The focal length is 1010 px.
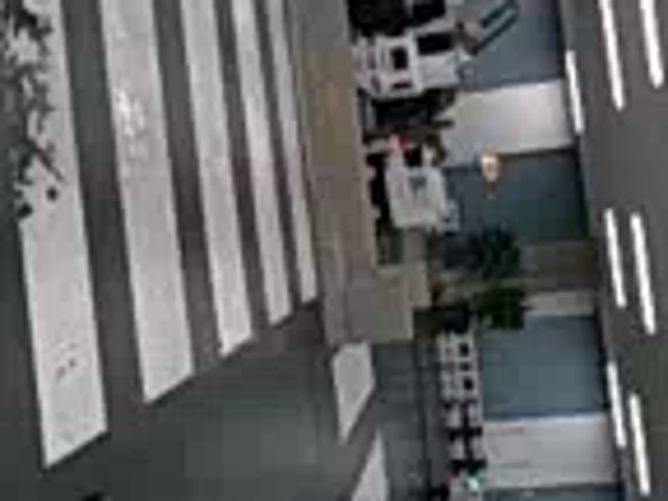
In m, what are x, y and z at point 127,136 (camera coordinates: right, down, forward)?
(-0.684, -0.376, 3.266)

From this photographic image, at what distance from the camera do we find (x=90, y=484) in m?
2.74

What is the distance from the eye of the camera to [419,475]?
11.40m

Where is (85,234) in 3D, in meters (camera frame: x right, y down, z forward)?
(-0.718, -0.048, 2.869)

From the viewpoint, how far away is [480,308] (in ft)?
46.26

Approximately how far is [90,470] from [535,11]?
464.76 inches

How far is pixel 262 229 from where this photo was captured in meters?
5.11

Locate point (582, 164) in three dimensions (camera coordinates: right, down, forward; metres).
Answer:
(3.238, -1.156, 13.519)

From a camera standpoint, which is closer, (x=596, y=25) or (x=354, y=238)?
(x=354, y=238)

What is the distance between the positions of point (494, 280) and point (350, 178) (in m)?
7.19

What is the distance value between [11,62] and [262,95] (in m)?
3.02

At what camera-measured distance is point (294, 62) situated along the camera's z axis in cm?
654.9

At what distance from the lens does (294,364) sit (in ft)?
18.16

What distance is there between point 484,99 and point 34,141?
456.43 inches

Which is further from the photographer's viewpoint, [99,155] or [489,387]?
[489,387]

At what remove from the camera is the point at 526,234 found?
45.268 ft

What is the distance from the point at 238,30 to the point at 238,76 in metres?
0.28

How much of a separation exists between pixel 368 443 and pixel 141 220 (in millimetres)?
4968

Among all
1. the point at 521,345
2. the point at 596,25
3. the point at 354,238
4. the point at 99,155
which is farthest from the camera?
the point at 521,345

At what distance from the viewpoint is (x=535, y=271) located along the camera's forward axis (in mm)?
13827

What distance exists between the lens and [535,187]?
13.70m

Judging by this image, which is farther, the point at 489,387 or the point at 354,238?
the point at 489,387

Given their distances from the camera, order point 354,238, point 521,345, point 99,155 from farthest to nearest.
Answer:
point 521,345
point 354,238
point 99,155
